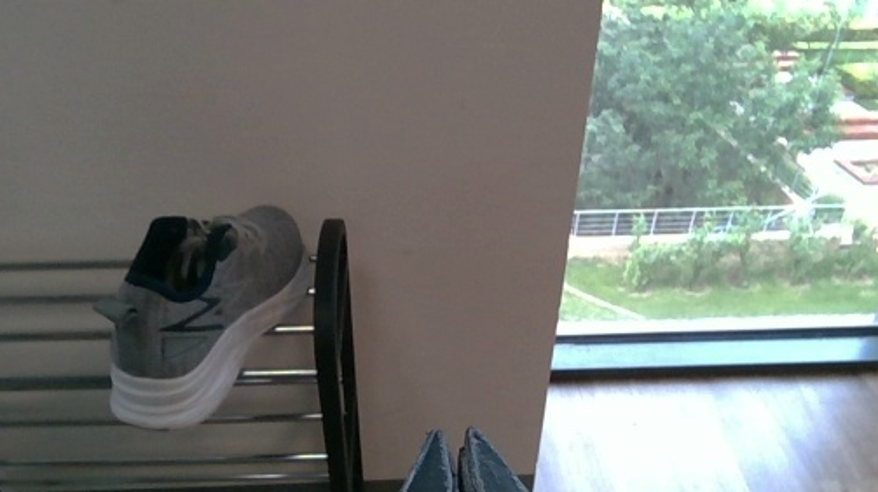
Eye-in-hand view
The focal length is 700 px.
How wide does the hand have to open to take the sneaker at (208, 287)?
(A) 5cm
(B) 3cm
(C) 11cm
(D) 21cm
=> C
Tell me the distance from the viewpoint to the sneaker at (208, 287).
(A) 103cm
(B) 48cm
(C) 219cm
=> B
